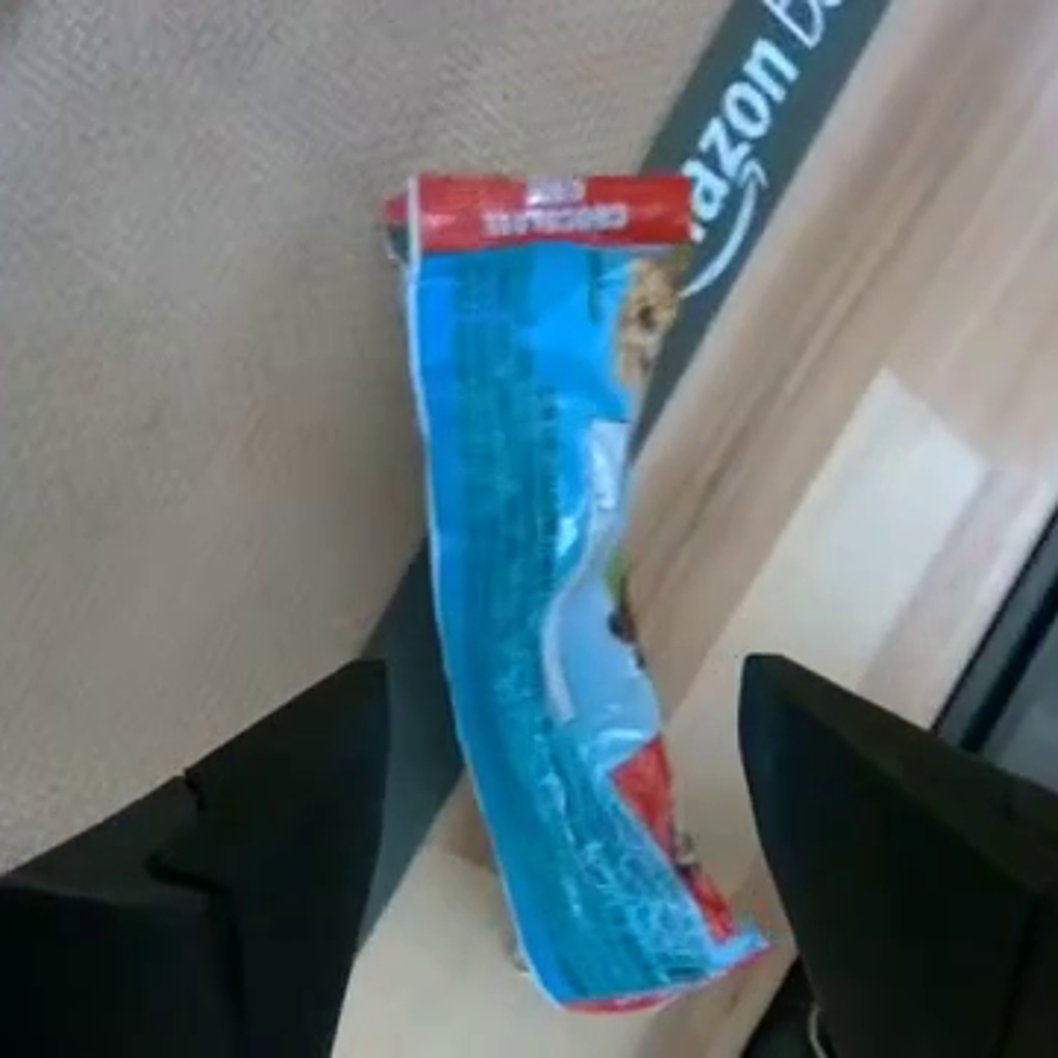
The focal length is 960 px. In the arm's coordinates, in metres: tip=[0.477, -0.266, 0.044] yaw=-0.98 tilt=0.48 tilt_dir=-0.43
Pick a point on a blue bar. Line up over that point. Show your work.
Blue bar: at (551, 589)
Spot straight below the gripper: (499, 665)
Gap right in the picture ≈ 0.006 m
Gap up in the picture ≈ 0.011 m
Picture right, in the arm's axes = (cos(yaw), sin(yaw)) = (cos(-0.98), sin(-0.98)) = (0.557, -0.830)
Picture up, in the arm's axes = (-sin(yaw), cos(yaw)) = (0.830, 0.557)
Move = gap right × picture right + gap up × picture up = 0.006 × (0.557, -0.830) + 0.011 × (0.830, 0.557) = (0.012, 0.001) m
Target = tip + move = (0.477, -0.266) + (0.012, 0.001) = (0.489, -0.265) m
Length of the move = √(0.012² + 0.001²) = 0.012 m
Lined up before the move (within 0.02 m)? 0.012 < 0.02, so yes
